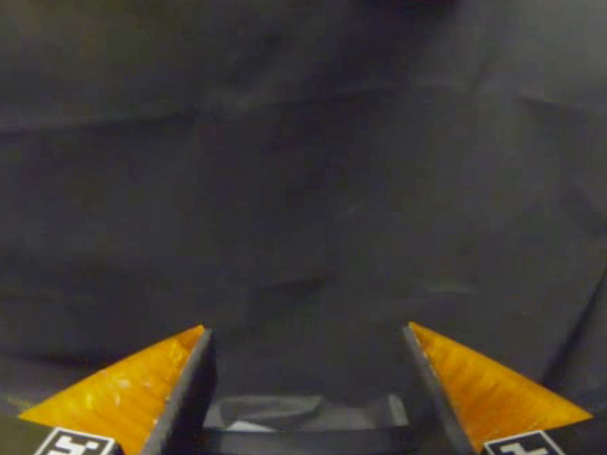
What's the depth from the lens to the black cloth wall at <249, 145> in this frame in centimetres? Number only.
43.2
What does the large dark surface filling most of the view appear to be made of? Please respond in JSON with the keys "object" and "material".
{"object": "large dark surface", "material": "fabric"}
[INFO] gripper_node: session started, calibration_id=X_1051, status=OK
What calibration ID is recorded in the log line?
X_1051
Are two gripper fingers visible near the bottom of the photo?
Yes, two gripper fingers are visible near the bottom of the photo.
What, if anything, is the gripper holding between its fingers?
Nothing
